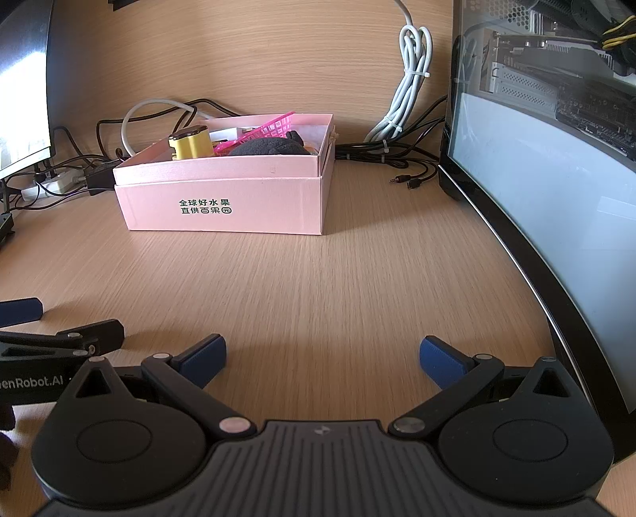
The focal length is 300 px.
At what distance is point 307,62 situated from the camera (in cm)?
33.1

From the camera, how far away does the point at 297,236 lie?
0.809ft

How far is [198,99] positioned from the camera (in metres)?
0.360

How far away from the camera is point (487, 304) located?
0.186 meters

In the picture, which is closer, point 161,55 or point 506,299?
point 506,299

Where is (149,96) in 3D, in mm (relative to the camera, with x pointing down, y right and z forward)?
(-277, -276, 351)

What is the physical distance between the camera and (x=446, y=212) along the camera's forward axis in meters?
0.285

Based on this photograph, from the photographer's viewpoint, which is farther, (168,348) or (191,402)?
(168,348)

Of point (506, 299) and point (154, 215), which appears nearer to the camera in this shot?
point (506, 299)

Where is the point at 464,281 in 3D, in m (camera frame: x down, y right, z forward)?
(0.008, 0.105, 0.203)

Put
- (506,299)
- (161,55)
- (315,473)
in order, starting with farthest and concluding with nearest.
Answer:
(161,55) → (506,299) → (315,473)

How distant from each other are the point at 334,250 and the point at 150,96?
40.4cm

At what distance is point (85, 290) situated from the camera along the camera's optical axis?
0.192m

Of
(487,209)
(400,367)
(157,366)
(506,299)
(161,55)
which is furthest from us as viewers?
(161,55)

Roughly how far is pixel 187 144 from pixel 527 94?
30.1 centimetres

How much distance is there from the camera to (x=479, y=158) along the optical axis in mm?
247

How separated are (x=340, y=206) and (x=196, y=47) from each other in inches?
12.93

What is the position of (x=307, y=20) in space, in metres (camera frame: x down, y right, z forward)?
(-0.332, -0.020, 0.289)

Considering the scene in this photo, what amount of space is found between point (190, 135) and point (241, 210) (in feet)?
0.329

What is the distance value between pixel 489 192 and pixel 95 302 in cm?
34.9

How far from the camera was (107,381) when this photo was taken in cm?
6.2

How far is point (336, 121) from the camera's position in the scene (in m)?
0.385

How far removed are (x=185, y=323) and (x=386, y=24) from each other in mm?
414
